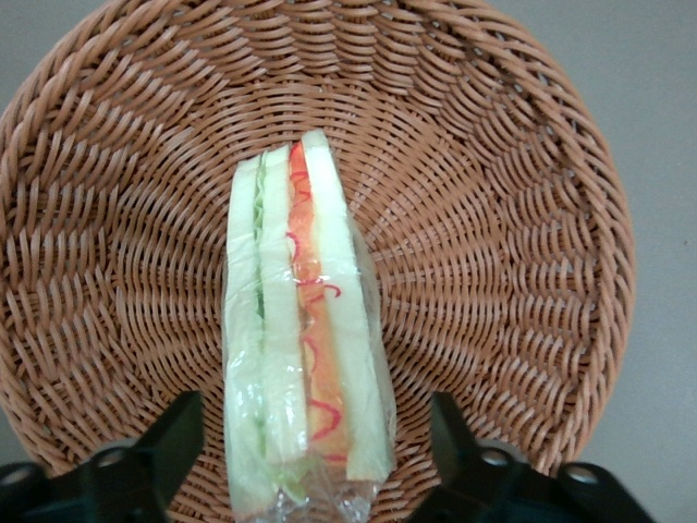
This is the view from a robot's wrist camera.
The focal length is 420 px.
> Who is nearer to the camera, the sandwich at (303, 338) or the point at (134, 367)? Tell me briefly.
Closer: the sandwich at (303, 338)
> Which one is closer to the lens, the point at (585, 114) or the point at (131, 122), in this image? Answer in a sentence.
That would be the point at (585, 114).
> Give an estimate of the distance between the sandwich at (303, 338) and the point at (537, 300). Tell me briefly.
Looks like 13.6 centimetres.
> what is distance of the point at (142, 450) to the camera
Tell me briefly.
Estimated at 11.4 centimetres.
